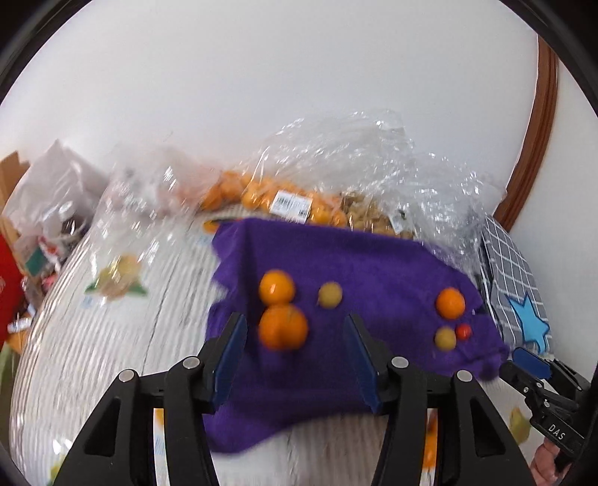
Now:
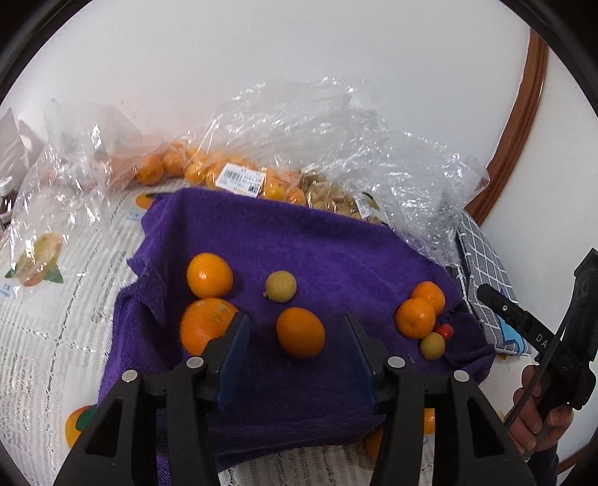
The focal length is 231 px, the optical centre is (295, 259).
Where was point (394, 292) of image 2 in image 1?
[422, 298]
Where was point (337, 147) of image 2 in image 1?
[371, 169]
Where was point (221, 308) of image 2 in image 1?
[288, 313]
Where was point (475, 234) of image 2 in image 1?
[501, 240]
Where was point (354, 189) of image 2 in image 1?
[388, 208]
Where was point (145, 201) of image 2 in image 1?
[212, 227]
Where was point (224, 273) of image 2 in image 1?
[289, 286]
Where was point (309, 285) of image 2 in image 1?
[352, 293]
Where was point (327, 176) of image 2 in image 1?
[364, 197]
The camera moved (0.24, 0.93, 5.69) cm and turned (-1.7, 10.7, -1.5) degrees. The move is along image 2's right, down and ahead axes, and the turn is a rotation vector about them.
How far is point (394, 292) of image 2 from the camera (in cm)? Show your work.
Same point in image 1: (422, 298)
Lens distortion: too large to triangulate
Depth by eye ≈ 23.2 cm
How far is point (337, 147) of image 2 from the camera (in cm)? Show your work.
Same point in image 1: (371, 169)
Lens distortion: too large to triangulate
Depth by eye ≈ 31.7 cm
